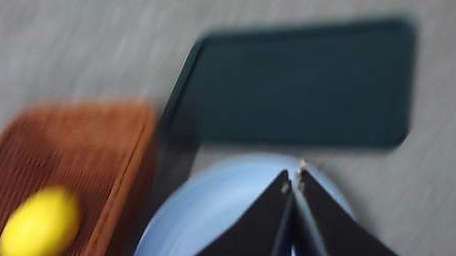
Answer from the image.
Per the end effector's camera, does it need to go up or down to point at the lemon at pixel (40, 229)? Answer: down
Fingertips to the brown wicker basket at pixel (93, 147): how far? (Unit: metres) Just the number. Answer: 0.436
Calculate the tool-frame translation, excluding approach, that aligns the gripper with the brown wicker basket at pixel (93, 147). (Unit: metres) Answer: 0.216 to the left, then 0.164 down
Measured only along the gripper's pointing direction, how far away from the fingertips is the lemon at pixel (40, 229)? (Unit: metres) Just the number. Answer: 0.247
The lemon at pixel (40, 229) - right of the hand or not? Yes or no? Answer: no
